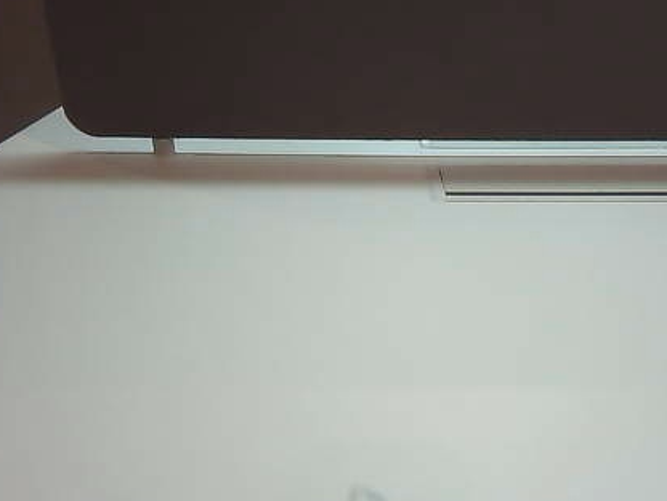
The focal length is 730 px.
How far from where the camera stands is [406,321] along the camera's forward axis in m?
0.49

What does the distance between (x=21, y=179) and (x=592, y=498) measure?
667mm

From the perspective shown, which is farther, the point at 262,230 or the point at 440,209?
the point at 440,209

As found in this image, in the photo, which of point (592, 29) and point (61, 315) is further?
point (592, 29)

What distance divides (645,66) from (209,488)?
2.154 ft

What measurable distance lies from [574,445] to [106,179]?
58.1 cm

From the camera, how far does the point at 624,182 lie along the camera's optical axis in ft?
2.46

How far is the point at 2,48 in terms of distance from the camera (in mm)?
2879

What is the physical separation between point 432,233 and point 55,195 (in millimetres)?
373

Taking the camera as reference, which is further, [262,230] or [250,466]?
[262,230]

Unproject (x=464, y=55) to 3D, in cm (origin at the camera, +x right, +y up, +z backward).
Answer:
(13.9, 20.7, -77.7)

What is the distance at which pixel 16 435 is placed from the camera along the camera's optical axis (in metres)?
0.40

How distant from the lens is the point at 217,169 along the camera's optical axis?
31.98 inches

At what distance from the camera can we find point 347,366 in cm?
44.2

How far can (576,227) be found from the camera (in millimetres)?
638

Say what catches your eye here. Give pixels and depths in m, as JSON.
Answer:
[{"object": "table", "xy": [358, 315], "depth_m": 0.501}]

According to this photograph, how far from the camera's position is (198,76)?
2.652 feet

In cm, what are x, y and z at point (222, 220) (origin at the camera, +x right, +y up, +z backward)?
(-10.0, 2.6, -67.3)
